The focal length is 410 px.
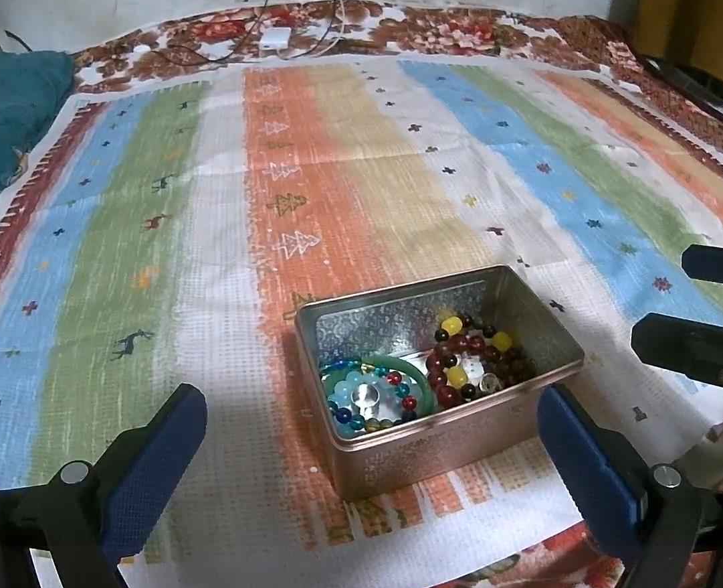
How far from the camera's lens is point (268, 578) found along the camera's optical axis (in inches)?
6.93

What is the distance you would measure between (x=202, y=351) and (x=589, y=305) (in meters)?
0.314

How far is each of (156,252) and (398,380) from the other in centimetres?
25.3

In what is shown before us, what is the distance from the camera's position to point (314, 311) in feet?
0.763

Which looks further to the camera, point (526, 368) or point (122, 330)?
point (122, 330)

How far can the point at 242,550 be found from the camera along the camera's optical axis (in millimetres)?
185

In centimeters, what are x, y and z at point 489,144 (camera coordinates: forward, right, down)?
(51.8, 17.5, -20.4)

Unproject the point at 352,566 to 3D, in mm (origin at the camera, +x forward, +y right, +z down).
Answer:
(184, -5, 144)

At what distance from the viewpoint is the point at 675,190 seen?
1.584 feet

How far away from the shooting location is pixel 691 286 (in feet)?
1.074

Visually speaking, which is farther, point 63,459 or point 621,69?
point 621,69

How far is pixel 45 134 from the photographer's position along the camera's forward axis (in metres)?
0.559

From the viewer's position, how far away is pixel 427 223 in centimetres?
39.3

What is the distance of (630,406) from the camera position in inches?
8.95

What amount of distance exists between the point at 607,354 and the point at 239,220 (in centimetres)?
35.0

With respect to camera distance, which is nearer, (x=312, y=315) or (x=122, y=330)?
(x=312, y=315)

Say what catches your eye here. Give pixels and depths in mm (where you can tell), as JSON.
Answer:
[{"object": "blue bead bracelet", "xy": [374, 393]}, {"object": "open metal tin", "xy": [505, 433], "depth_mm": 212}, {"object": "floral bedspread", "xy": [431, 28], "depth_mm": 904}, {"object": "striped cloth", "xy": [164, 262], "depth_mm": 343}]

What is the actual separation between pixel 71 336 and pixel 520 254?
40.1 centimetres
